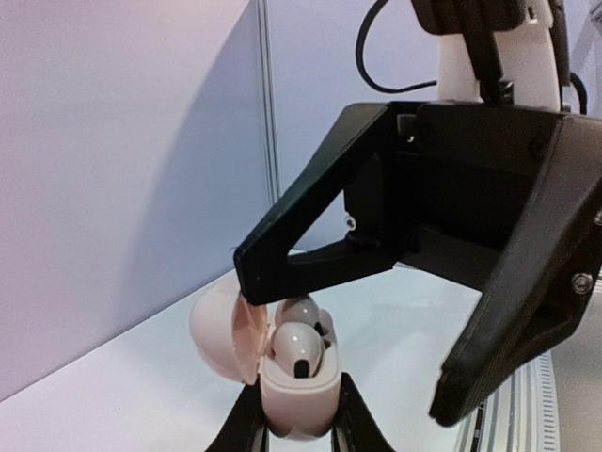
* **breadth of the pale earbud at column 297, row 346:** 0.5 in
* **lens-to-pale earbud at column 297, row 346 distance:** 2.9 in
* **distance from camera to the pale pink charging case:** 2.7 in
